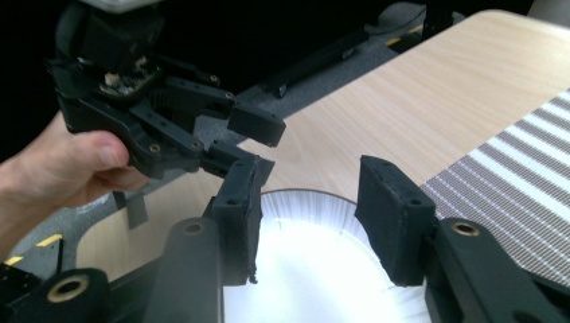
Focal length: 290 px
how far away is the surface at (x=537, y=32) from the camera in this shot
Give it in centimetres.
34.6 cm.
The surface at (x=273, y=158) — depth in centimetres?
32.5 cm.
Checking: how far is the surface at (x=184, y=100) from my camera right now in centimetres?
21.0 cm.
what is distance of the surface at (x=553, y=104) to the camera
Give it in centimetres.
27.6 cm.
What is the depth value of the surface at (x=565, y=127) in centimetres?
25.7 cm.
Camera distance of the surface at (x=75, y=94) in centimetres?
16.3 cm.
